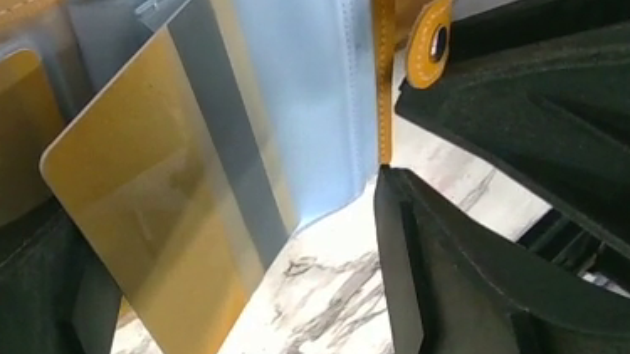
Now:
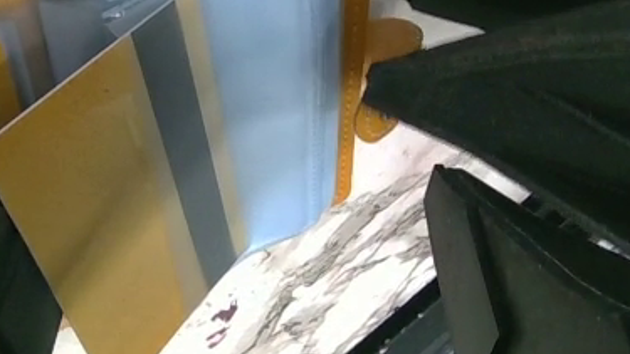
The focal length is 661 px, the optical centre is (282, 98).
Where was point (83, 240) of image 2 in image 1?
moved
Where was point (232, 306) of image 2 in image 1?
out of view
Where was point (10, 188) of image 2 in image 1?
moved
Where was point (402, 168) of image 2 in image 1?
hidden
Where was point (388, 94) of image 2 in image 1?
moved
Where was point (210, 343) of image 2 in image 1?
out of view
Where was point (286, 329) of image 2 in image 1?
out of view
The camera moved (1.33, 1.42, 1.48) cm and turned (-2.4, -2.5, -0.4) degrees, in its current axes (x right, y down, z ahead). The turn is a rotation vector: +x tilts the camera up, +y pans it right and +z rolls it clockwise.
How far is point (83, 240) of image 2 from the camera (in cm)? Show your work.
In image 1: it moved, so can't triangulate
Depth by eye ≈ 12.8 cm
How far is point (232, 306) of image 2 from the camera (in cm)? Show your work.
In image 1: out of view, so can't triangulate
Depth by eye ≈ 22.5 cm
